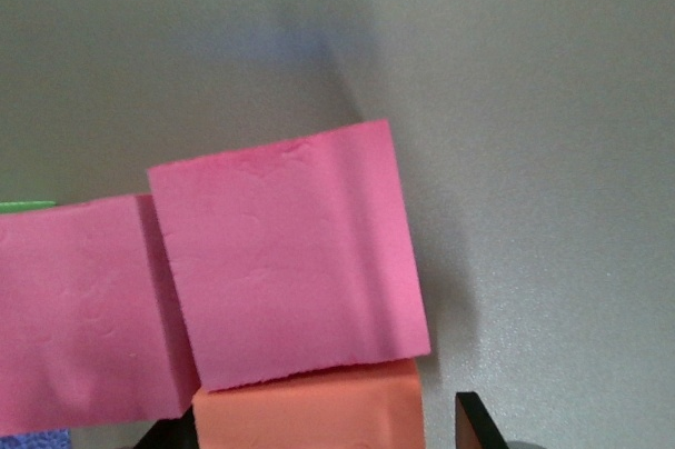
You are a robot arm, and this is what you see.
Question: how much distance between gripper fingers and the crimson block near column 290, row 268
[millimeters] A rough figure will do.
Answer: Roughly 79 millimeters.

